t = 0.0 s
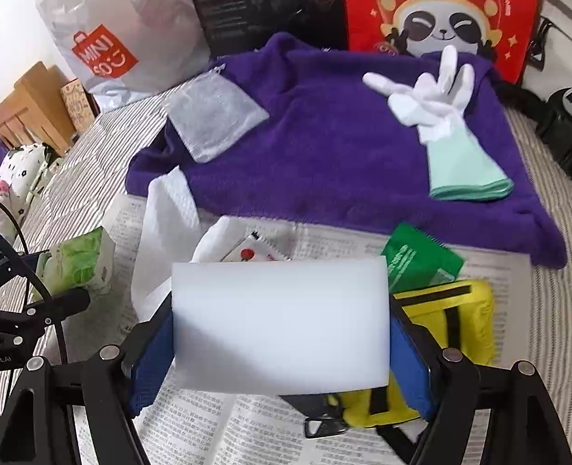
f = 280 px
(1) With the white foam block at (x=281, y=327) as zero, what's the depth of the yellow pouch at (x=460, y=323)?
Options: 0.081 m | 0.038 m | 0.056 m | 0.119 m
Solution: 0.038 m
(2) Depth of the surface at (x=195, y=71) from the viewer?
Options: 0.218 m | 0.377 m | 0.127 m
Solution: 0.377 m
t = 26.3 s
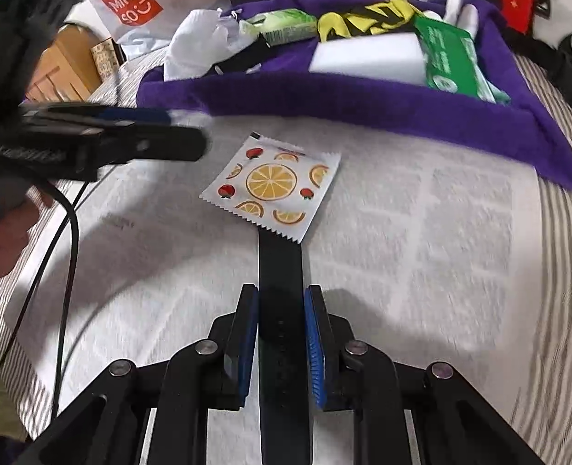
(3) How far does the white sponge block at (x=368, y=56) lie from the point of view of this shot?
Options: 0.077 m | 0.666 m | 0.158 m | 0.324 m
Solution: 0.158 m
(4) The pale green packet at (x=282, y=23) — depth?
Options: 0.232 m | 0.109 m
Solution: 0.232 m
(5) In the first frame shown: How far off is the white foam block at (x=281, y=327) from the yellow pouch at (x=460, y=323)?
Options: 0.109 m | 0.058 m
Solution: 0.109 m
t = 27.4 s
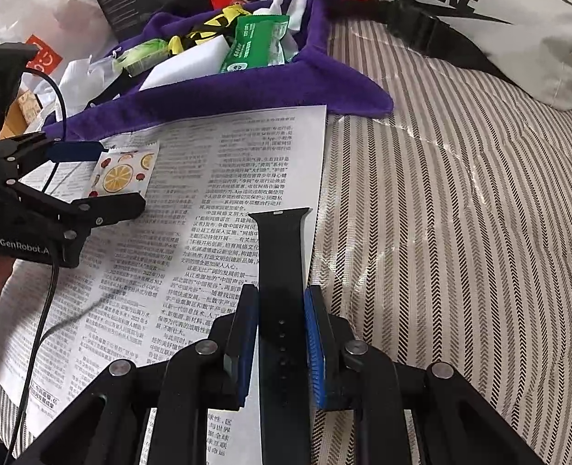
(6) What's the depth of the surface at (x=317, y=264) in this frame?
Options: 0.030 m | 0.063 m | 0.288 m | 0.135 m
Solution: 0.135 m
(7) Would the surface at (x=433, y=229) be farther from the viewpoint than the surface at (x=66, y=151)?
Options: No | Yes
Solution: No
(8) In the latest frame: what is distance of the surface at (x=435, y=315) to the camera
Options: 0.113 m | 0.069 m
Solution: 0.113 m
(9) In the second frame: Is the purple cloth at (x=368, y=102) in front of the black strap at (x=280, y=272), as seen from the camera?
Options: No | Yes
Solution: No
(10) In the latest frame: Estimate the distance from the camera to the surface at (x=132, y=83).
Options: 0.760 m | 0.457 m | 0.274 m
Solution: 0.274 m
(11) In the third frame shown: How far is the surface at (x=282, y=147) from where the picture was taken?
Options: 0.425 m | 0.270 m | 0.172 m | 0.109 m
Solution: 0.172 m
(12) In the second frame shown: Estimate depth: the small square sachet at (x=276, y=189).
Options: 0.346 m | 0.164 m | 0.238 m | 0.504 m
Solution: 0.164 m
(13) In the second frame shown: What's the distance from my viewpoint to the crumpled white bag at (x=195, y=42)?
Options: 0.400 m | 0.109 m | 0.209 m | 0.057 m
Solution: 0.209 m
